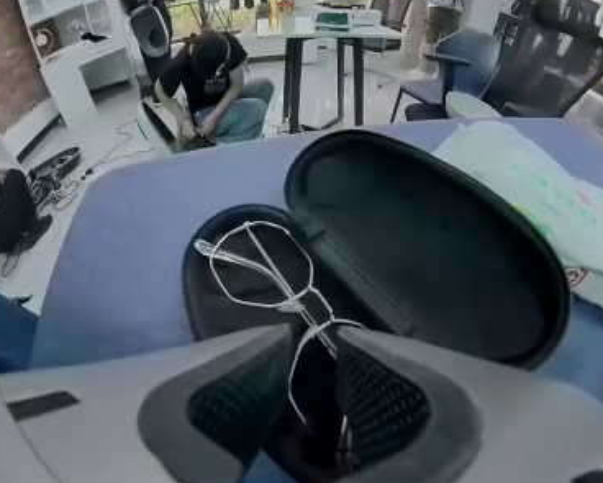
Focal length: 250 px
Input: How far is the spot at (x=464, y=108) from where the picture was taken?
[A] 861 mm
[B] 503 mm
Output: A
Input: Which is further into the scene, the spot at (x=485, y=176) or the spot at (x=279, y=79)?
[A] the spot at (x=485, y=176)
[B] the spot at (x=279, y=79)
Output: B
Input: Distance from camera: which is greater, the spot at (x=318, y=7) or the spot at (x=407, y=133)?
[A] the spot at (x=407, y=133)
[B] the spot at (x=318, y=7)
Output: B
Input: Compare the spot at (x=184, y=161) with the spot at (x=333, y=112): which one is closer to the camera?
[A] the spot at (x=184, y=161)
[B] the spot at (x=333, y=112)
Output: A
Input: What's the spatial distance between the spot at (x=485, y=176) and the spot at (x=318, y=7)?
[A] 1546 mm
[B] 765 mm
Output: A
